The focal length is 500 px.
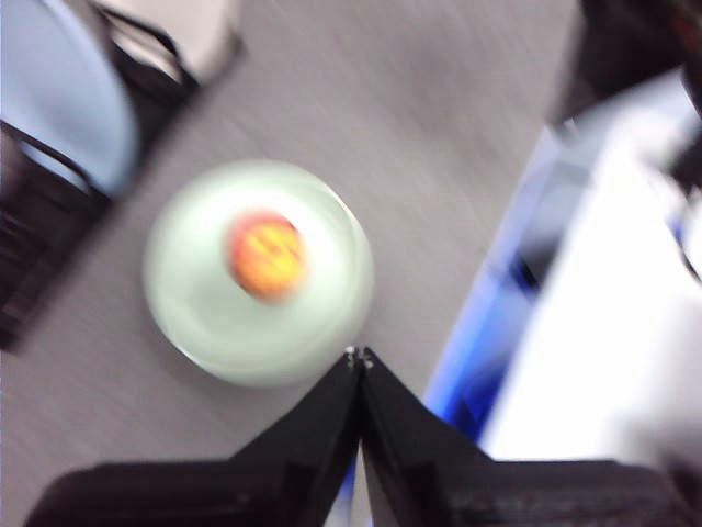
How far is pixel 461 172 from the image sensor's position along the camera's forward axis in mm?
510

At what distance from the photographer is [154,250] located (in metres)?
0.50

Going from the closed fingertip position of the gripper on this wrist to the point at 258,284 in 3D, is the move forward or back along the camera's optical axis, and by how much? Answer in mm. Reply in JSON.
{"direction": "forward", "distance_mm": 298}

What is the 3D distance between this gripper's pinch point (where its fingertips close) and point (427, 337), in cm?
32.7

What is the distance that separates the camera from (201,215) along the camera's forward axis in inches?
19.24

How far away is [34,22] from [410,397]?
497mm

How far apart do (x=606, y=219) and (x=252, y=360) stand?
36.6 cm

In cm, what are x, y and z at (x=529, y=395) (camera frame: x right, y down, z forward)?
(14.8, 11.5, 43.6)

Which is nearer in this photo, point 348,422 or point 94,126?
point 348,422

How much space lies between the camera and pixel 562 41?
21.99 inches

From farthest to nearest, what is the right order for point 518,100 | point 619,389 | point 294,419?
point 518,100 → point 619,389 → point 294,419

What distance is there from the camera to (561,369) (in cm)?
44.0

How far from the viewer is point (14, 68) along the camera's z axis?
0.47 m

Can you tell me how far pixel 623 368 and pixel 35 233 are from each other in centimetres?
57.2

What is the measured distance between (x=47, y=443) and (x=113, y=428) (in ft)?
0.19

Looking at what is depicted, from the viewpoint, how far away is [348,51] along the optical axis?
57.2cm

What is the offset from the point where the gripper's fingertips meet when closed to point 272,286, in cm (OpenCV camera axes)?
(-7.5, -0.8, 29.8)

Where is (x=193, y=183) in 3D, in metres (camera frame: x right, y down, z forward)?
(-0.174, -0.085, 0.526)

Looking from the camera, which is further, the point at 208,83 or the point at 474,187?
the point at 208,83

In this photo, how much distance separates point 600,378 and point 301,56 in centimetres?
45.8

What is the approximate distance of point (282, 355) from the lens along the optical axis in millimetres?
448

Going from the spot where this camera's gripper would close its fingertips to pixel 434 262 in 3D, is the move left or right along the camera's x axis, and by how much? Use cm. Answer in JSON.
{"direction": "right", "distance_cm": 7.3}

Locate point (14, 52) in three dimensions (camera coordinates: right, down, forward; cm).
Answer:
(-32.0, -19.7, 46.2)

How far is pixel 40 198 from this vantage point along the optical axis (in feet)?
1.70

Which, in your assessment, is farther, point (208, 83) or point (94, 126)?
point (208, 83)

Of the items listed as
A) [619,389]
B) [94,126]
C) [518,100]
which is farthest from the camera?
[518,100]

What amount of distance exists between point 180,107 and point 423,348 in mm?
359
